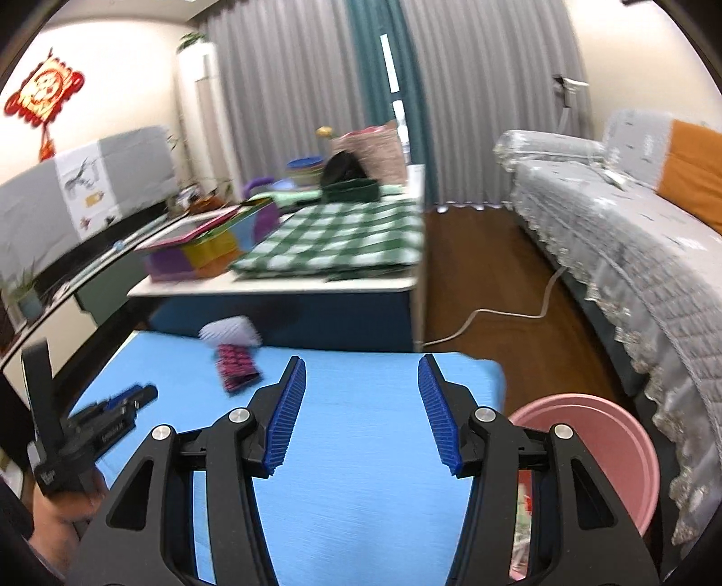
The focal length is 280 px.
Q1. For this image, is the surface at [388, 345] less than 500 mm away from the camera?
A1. yes

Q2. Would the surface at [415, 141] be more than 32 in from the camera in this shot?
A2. yes

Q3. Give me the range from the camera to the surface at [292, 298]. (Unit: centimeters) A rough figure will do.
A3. about 34 cm

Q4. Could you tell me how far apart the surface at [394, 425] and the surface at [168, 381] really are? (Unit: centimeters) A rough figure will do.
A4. about 36 cm

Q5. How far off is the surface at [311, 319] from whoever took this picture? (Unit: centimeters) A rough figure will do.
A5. about 35 cm

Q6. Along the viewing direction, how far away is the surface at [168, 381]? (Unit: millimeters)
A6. about 354 mm

